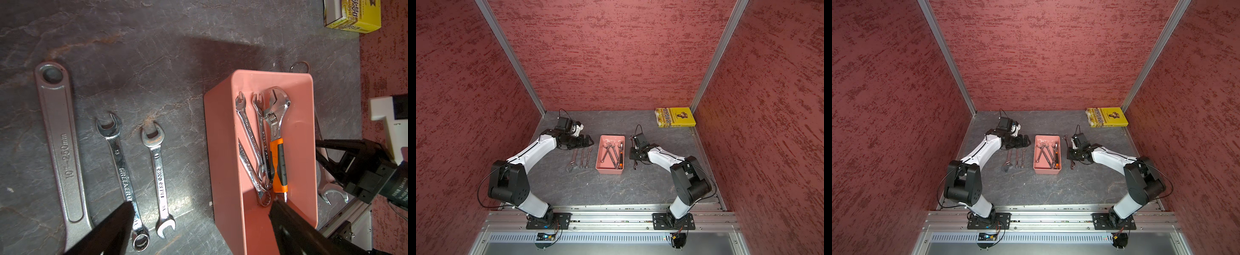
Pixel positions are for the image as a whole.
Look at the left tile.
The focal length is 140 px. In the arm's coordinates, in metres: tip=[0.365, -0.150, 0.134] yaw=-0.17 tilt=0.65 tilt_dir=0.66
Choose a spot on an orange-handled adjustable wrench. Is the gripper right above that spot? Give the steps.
Orange-handled adjustable wrench: at (278, 163)
Going straight down, the gripper lands at: (164, 165)
Gap right in the image ≈ 0.204 m
Gap up in the image ≈ -0.017 m
Image right, in the arm's axes = (cos(yaw), sin(yaw)) = (cos(-0.17), sin(-0.17)) = (0.986, -0.169)
Image up, in the arm's axes = (-sin(yaw), cos(yaw)) = (0.169, 0.986)
Move = gap right × image right + gap up × image up = 0.204 × (0.986, -0.169) + (-0.017) × (0.169, 0.986) = (0.198, -0.051) m
New position = tip + move = (0.365, -0.150) + (0.198, -0.051) = (0.563, -0.201) m
Distance to move = √(0.198² + (-0.051)²) = 0.204 m
Lined up (within 0.02 m)? 0.204 ≥ 0.02, so no
